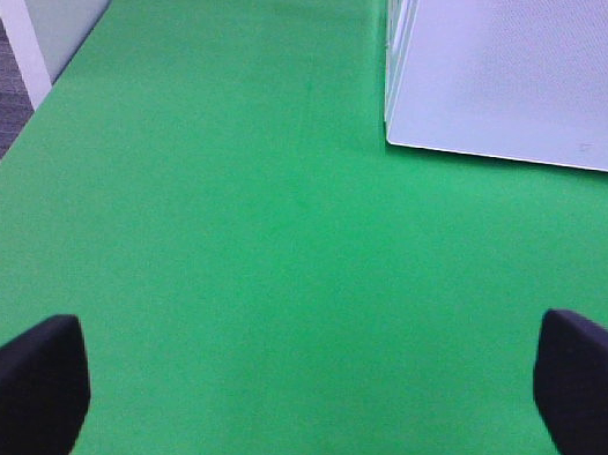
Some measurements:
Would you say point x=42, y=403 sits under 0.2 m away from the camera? Yes.
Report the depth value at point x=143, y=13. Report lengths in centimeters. 67.3 cm.
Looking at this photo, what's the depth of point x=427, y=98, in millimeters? 467 mm.
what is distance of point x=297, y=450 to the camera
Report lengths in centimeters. 36.4 cm.
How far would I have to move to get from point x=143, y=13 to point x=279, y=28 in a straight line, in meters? 0.162 m.
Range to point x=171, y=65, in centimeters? 61.1 cm.
